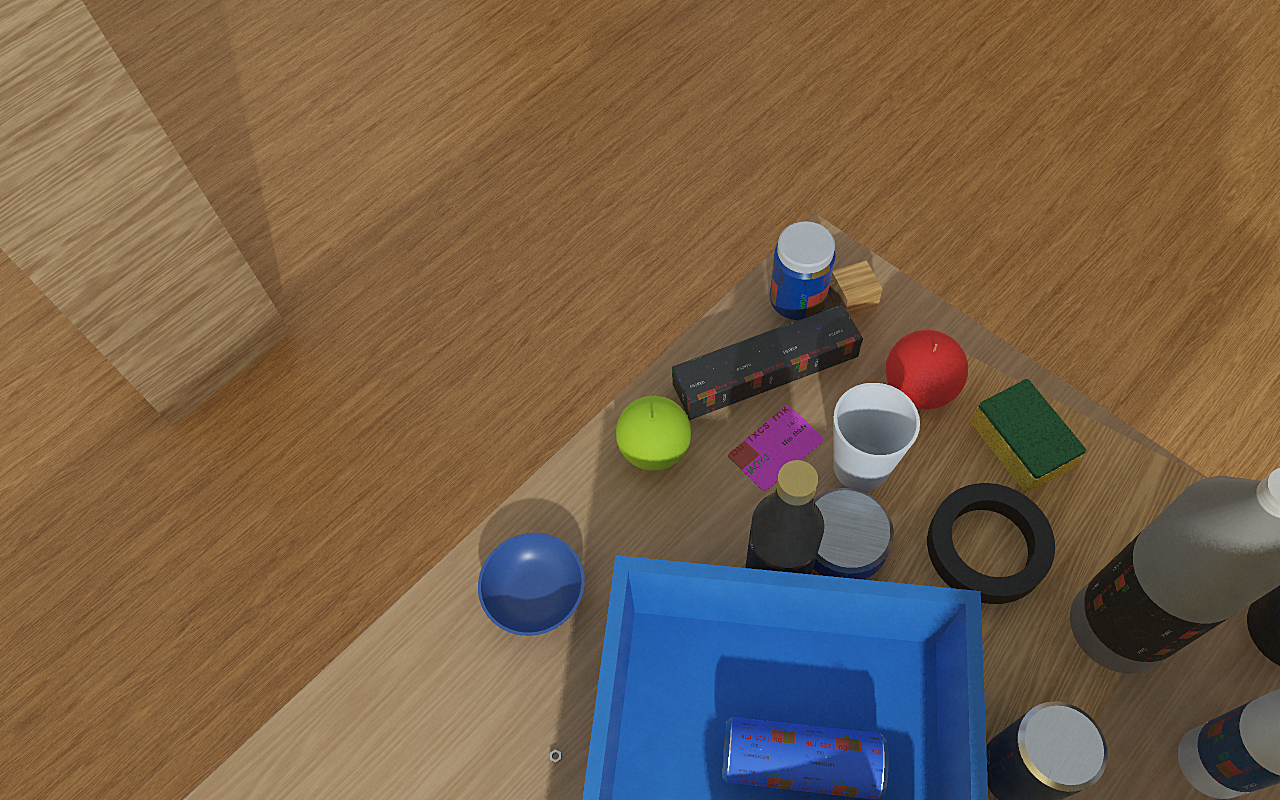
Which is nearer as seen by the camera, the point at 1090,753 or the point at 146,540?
the point at 1090,753

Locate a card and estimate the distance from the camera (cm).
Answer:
[775, 447], 105.2 cm

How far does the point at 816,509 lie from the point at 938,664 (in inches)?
8.21

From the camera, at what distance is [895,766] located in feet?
2.951

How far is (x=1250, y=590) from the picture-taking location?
2.384 ft

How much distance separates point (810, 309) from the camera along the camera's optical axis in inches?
43.32

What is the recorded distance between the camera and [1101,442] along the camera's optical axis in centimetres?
103.9

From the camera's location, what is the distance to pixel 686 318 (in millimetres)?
2038

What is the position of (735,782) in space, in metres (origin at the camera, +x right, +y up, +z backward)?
(0.080, -0.319, -0.872)

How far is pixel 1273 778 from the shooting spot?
0.790 metres

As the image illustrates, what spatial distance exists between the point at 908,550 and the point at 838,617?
0.405ft

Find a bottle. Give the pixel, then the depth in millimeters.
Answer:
(787, 523), 823 millimeters

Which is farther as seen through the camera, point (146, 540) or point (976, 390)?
point (146, 540)

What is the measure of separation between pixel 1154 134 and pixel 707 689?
1828mm

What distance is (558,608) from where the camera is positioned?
97.7 centimetres

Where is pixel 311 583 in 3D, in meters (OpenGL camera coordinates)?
(-0.570, -0.318, -1.812)

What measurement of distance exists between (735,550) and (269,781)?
46.7 centimetres

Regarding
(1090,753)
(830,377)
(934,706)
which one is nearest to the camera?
(1090,753)

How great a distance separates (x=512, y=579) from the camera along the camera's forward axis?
0.994m
